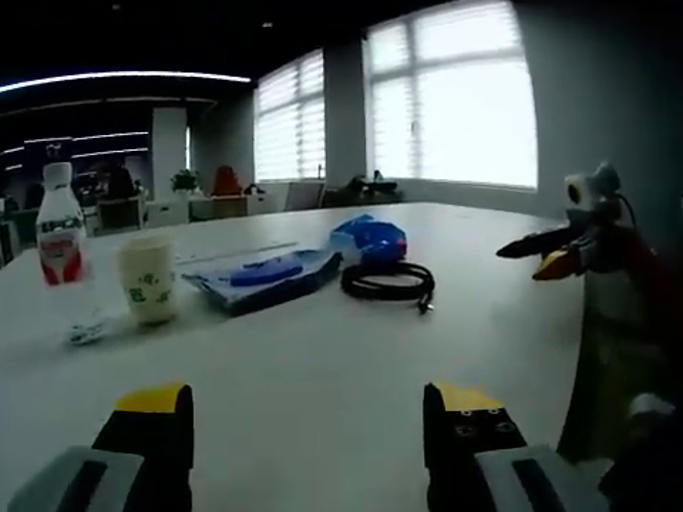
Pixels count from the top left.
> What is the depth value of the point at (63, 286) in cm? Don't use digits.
nineteen centimetres
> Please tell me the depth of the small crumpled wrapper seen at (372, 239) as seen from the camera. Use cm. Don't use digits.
fifty centimetres
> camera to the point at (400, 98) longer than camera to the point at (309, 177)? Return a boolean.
false
